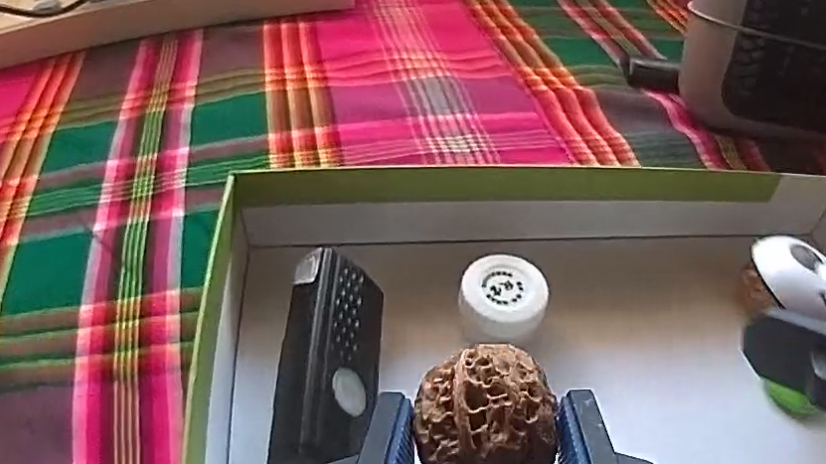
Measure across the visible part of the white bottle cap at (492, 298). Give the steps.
Physical size ≈ 2.7 cm
Edge pixels: (458, 298), (548, 300)
Size in pixels = √((548 − 458)² + (300 − 298)²) = 90 px
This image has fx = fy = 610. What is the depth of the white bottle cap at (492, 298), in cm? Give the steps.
Distance = focal length × physical size ÷ size in pixels = 610 × 2.7 ÷ 90 = 18.3 cm
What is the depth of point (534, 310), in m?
0.180
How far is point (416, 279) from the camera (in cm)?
20.5
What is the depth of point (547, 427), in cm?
10.9
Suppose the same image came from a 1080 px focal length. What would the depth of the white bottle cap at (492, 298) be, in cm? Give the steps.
Distance = focal length × physical size ÷ size in pixels = 1080 × 2.7 ÷ 90 = 32.4 cm
